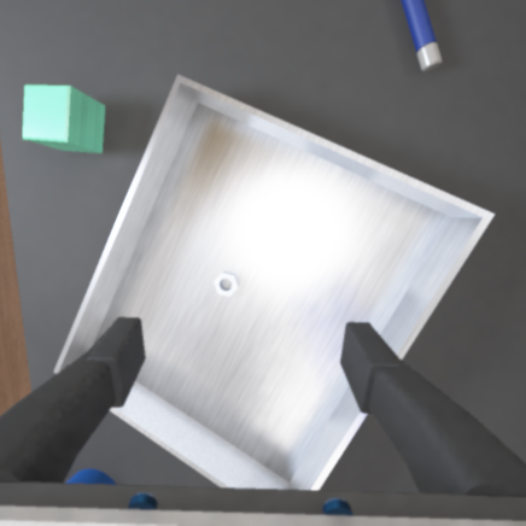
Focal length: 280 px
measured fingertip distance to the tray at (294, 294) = 10.9 centimeters
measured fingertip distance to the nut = 11.0 centimeters
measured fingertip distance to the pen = 22.3 centimeters
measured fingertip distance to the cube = 19.9 centimeters
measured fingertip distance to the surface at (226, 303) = 11.4 centimeters
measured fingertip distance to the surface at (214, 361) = 13.4 centimeters
